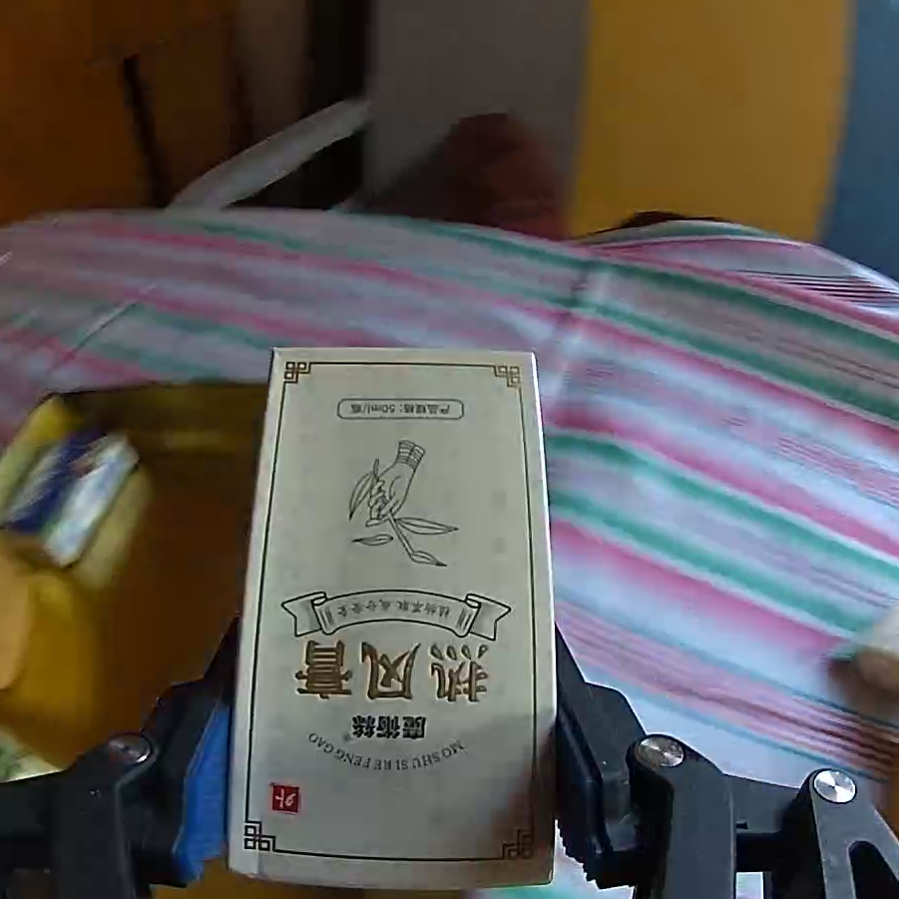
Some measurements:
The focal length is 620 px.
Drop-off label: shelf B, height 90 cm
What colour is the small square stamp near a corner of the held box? Red
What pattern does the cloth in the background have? The cloth has stripes, including pink, green and white ones.
How wide does the beige box at pixel (395, 620) measure? (Unit: cm) 5.1 centimetres
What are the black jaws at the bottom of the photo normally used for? They are used for gripping and holding objects.
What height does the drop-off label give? 90 cm
